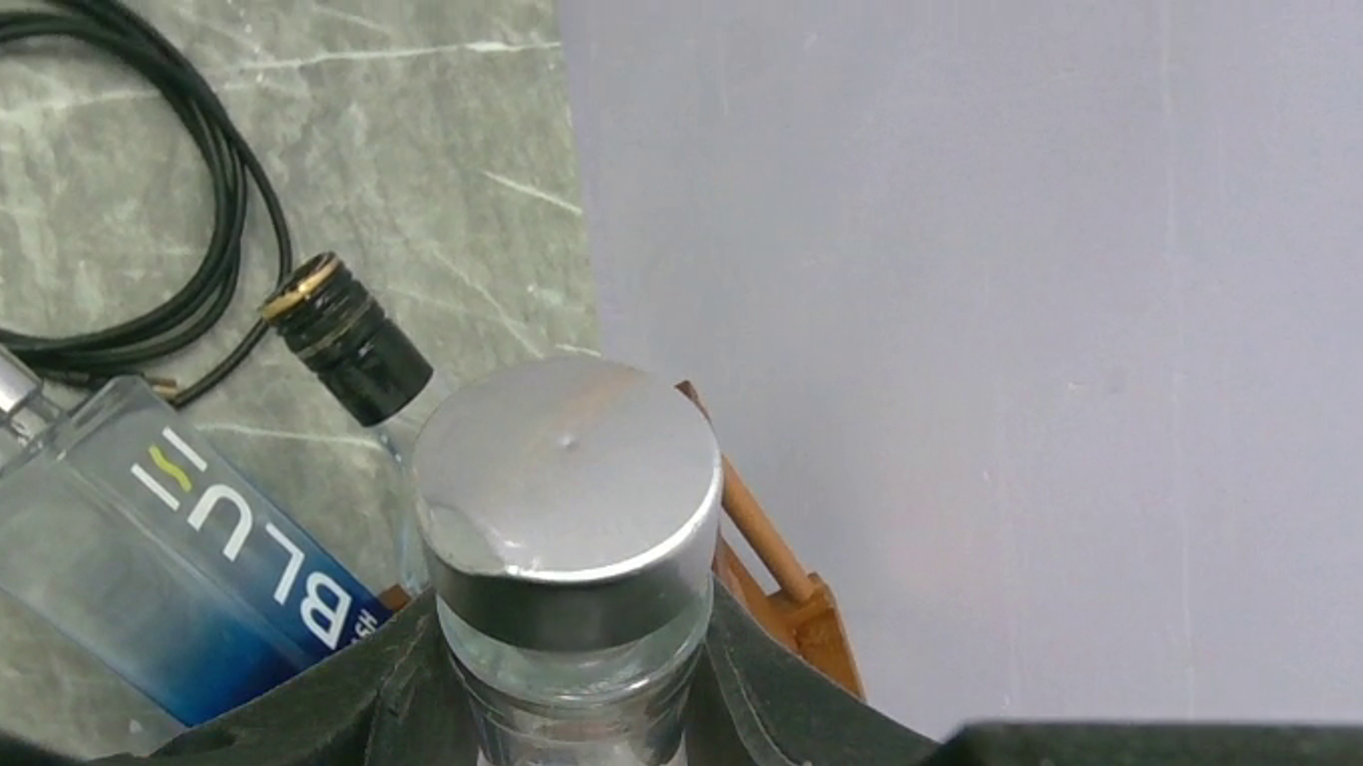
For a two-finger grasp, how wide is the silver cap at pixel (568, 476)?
33 millimetres.

